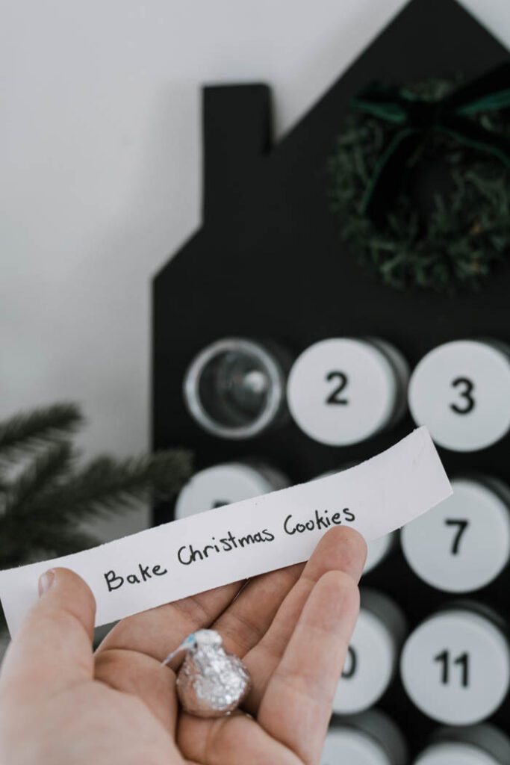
> Does the white jar lid near [346, 389] measure less than 3 centimetres from side to side?
No
> In this image, is the silver foil-wrapped chocolate narrower than 1 centimetre?
No
> gripper aperture needed for the house-shaped chimney?
3.1 centimetres
